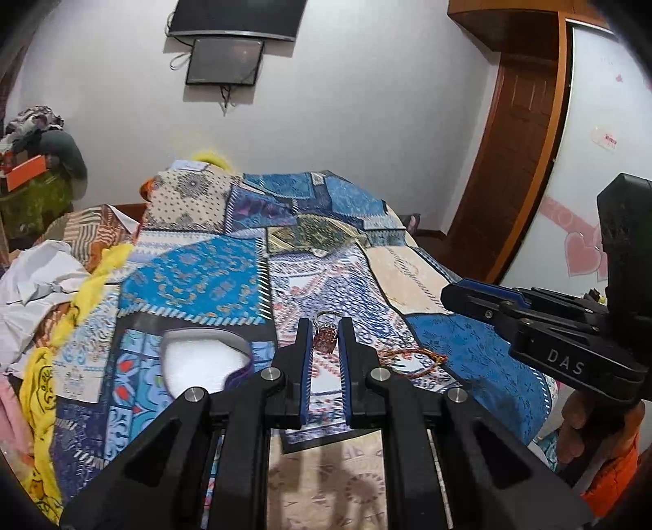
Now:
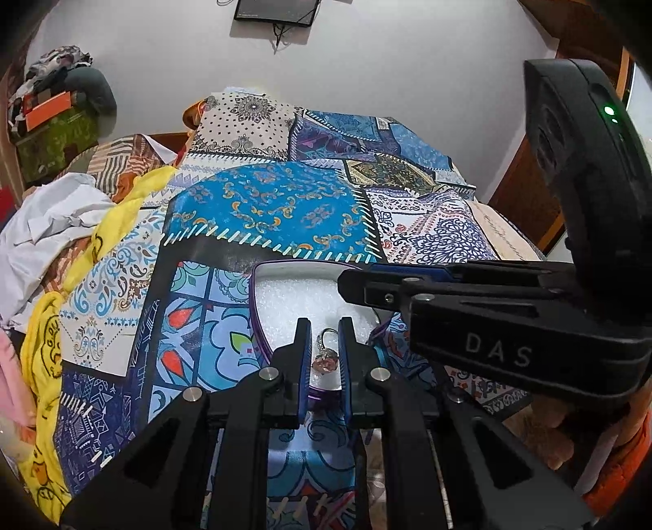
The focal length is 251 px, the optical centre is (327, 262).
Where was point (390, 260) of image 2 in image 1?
[278, 319]
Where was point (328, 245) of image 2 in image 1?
[228, 312]
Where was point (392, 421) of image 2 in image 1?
on the gripper
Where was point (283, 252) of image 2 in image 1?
[193, 320]
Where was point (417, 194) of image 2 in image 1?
[323, 253]
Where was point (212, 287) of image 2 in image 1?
[146, 346]
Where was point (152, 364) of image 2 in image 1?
[110, 394]
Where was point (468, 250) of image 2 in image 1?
[337, 306]
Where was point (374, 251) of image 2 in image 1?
[265, 314]
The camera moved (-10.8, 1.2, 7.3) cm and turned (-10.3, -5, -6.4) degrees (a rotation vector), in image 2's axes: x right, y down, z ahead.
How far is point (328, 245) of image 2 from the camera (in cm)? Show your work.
Same point in image 1: (228, 312)
Lens distortion: too large to triangulate
Depth by eye: about 25.1 cm
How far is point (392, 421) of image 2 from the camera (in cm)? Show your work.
Same point in image 1: it moves with the camera, so can't triangulate
Depth by eye: about 5.7 cm
